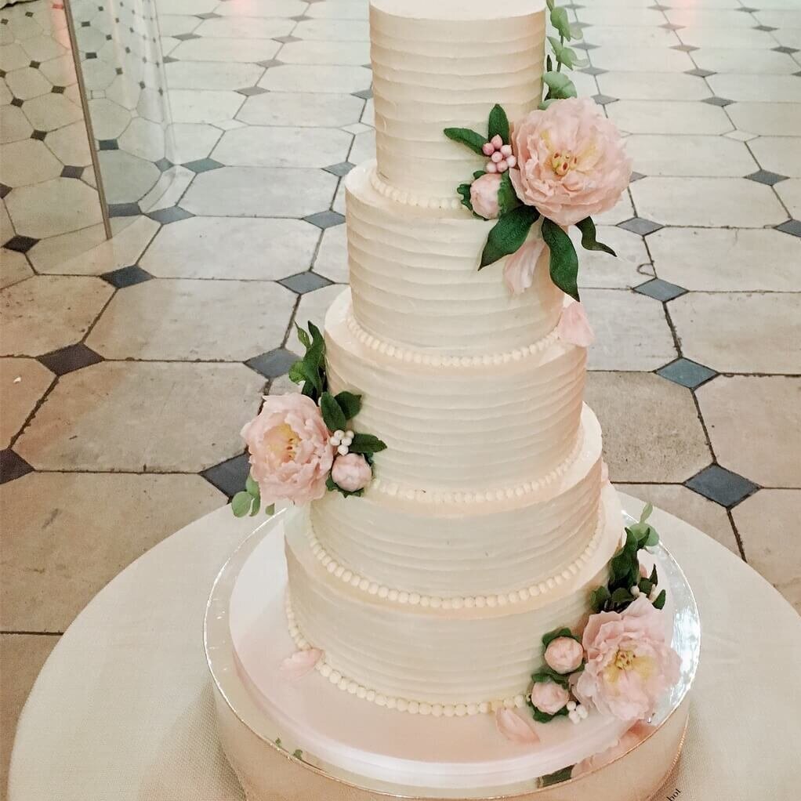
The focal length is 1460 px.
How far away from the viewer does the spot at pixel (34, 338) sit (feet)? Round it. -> roughly 9 ft
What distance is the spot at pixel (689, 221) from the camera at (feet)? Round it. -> roughly 11 ft
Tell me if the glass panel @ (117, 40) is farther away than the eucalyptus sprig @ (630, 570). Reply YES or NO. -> YES
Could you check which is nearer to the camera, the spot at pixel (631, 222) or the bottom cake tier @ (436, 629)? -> the bottom cake tier @ (436, 629)
